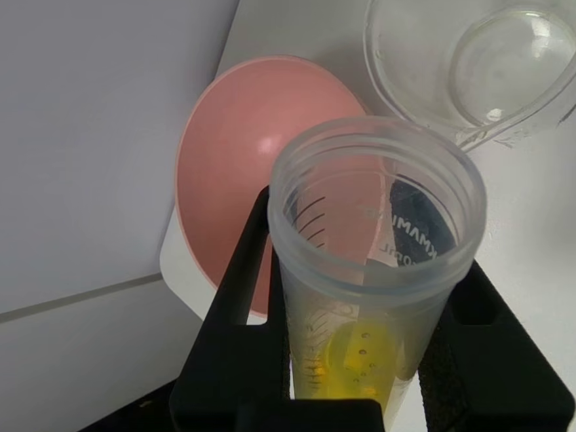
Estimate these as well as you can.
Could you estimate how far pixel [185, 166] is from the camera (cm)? I'd estimate 28.4 centimetres.
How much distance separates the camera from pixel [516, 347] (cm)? Estimated at 7.1 centimetres.
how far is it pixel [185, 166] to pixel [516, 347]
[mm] Best guess: 245 millimetres.
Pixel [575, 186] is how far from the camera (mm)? I'd estimate 221 millimetres.
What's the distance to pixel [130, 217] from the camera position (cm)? 36.6 centimetres or so.
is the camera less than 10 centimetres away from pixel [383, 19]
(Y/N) N.
